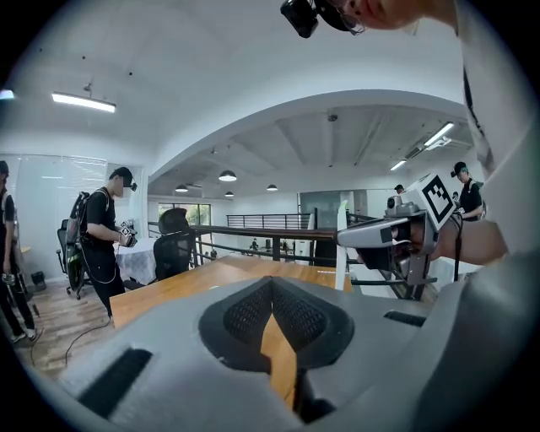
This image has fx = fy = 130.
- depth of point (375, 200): 17.8 feet
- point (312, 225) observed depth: 18.9 feet
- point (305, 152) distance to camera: 16.8 feet
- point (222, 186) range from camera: 24.4 feet
